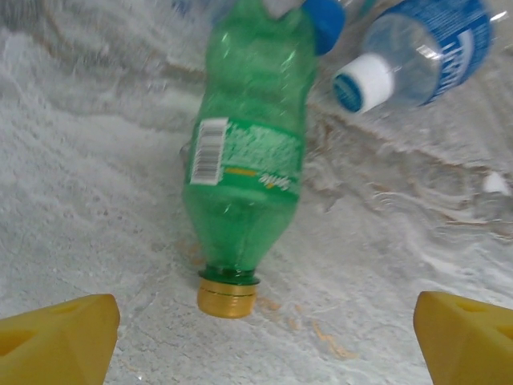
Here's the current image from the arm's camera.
wrist cam up-down from the tool axis to the blue-capped bottle at 425,46 - up by 7.1 cm
side shift to align with the green bottle at 243,176 - left by 1.0 cm
the blue-capped bottle at 425,46 sideways distance from gripper - right by 8.9 cm
the green bottle at 243,176 forward offset from the fingertips along the tool axis - 6.1 cm
